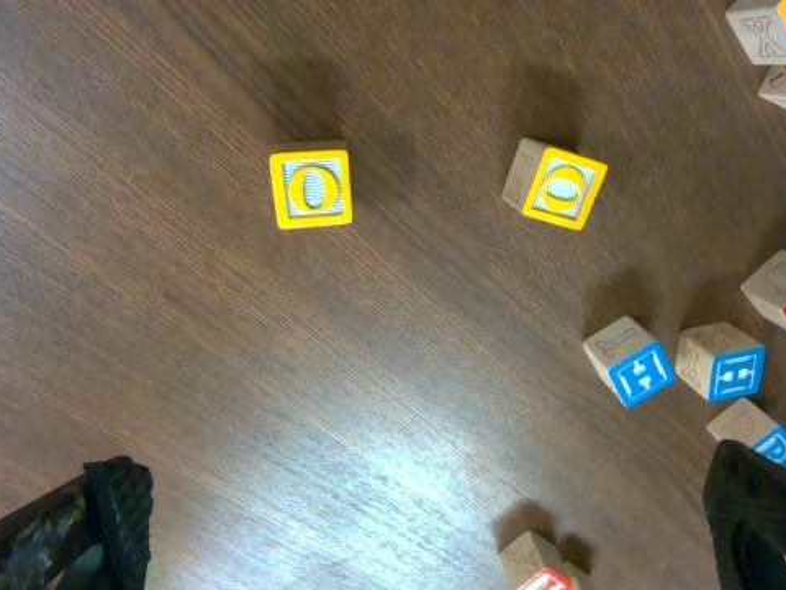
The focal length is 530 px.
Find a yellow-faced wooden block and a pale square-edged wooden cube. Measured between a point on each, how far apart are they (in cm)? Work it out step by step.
Yellow-faced wooden block: at (307, 164), depth ≈ 20.7 cm
Pale square-edged wooden cube: at (718, 353), depth ≈ 27.8 cm
Offset in the image plane ≈ 21.7 cm
Depth offset = 27.8 − 20.7 = 7.1 cm
Total distance = √(offset in the image plane² + depth offset²) = √(21.7² + 7.1²) = 22.8 cm
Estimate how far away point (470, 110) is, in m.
0.237
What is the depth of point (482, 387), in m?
0.299
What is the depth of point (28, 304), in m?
0.242
